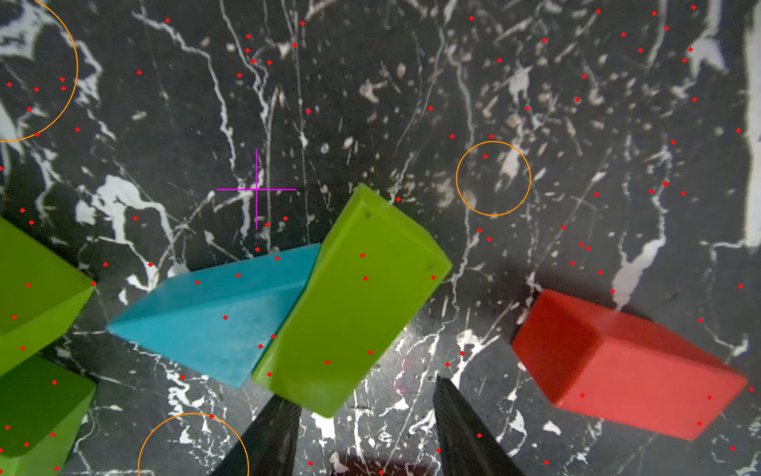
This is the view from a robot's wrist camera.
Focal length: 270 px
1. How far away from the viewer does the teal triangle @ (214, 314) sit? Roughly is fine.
0.07 m.
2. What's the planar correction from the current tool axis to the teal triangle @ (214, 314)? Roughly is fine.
Left: 0.04 m and up: 0.04 m.
